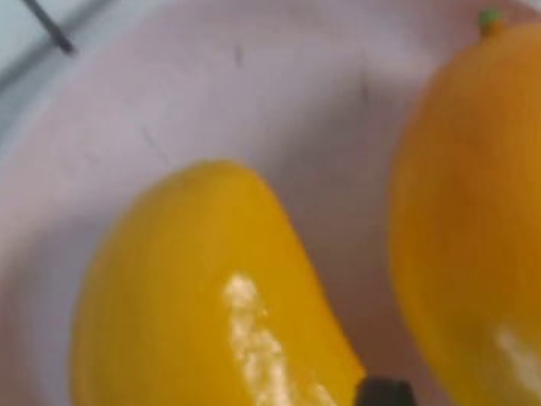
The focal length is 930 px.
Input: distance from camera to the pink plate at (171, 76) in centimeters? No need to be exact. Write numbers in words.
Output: twenty-three centimetres
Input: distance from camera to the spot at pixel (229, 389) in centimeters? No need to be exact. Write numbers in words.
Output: nineteen centimetres
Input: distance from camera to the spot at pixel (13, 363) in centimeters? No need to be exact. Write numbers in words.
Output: twenty-four centimetres
